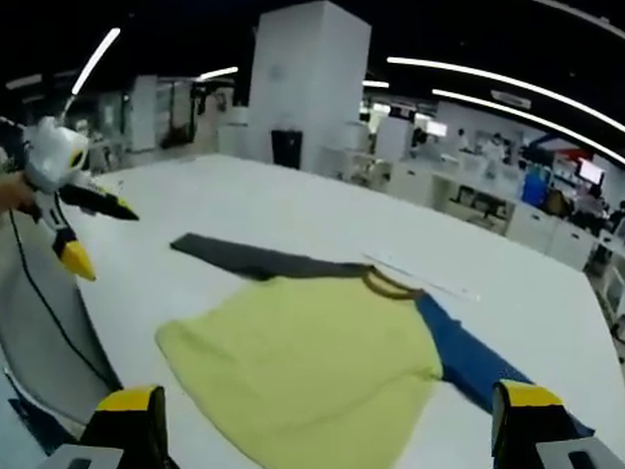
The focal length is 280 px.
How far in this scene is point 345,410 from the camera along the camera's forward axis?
0.290 m

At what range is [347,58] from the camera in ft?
9.741

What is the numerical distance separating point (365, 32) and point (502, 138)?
15.699ft

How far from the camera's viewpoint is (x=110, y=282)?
472 millimetres

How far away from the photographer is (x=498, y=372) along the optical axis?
33.9cm

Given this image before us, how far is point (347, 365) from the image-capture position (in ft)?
1.180

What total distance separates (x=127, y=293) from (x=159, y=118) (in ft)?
23.556

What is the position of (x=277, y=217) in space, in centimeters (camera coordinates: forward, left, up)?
(86.3, 10.8, 5.4)

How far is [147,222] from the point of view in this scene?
0.759 meters

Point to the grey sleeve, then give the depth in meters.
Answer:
[247, 259], 0.605 meters

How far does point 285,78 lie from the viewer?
9.682 feet

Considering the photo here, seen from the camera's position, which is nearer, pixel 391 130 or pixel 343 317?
pixel 343 317

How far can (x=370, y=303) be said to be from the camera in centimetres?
49.4

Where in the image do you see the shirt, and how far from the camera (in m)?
[307,372], 0.345 m

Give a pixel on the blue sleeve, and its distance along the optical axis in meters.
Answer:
(474, 365), 0.353 meters

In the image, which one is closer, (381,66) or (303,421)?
(303,421)

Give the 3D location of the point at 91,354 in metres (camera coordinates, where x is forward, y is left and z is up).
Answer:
(0.330, 0.371, -0.183)

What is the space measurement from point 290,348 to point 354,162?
316.8 cm

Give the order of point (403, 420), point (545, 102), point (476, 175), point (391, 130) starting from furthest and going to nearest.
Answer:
point (545, 102) → point (391, 130) → point (476, 175) → point (403, 420)

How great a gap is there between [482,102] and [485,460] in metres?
7.442
